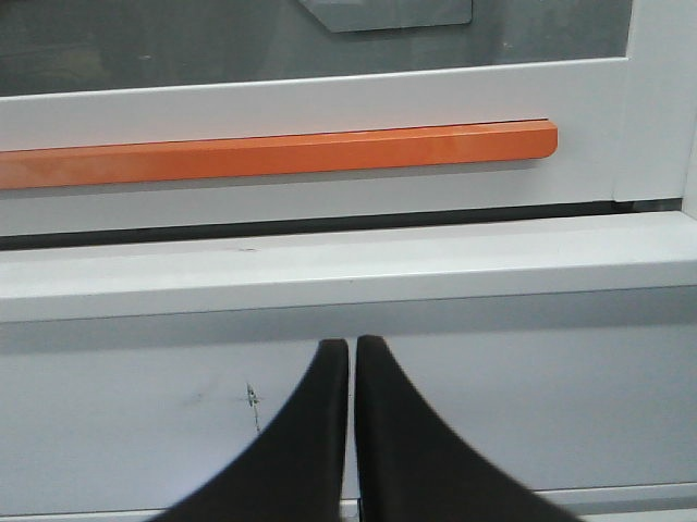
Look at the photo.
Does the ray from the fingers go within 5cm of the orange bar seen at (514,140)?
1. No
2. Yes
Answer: 1.
